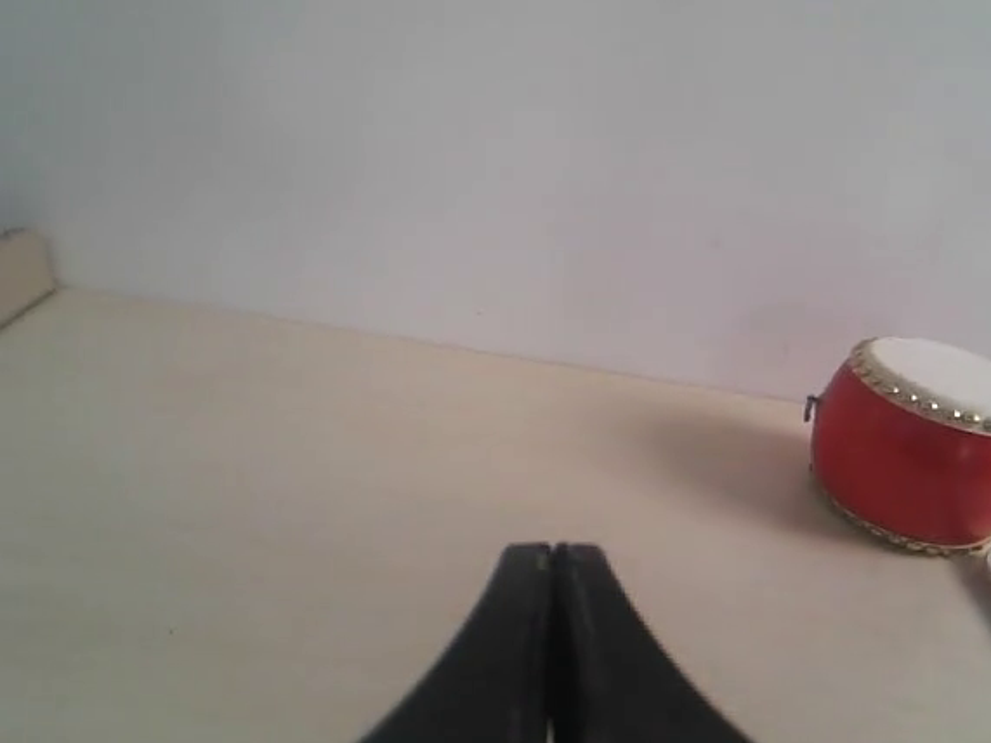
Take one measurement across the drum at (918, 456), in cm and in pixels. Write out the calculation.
Actual size ≈ 13.9 cm
Edges: (873, 534), (978, 354)
Size in pixels = √((978 − 873)² + (534 − 354)²) = 208 px
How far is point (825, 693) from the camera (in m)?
0.418
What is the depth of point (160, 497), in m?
0.467
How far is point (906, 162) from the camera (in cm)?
62.5
